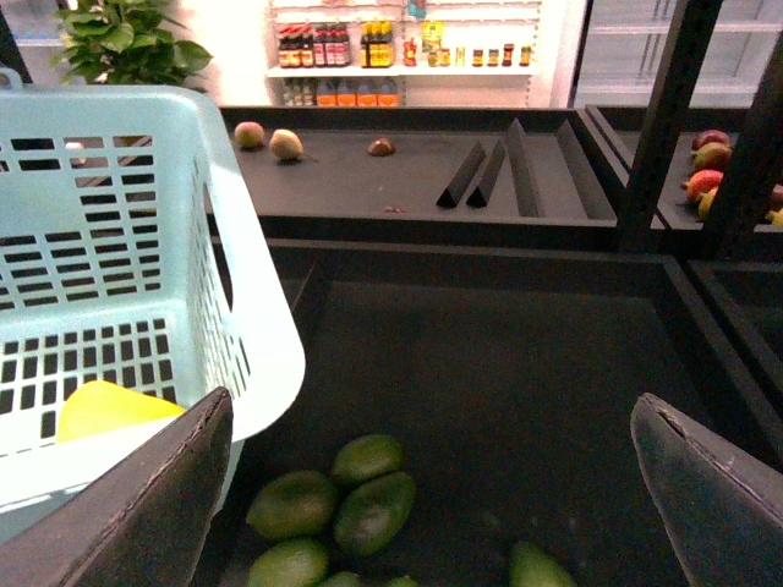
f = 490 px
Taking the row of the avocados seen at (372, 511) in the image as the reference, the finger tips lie above it.
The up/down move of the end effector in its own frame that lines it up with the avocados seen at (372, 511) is 33.2 centimetres down.
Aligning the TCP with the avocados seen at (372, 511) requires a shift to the left.
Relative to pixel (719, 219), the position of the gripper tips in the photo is lower.
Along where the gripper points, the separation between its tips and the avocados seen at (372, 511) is 22.0 centimetres.
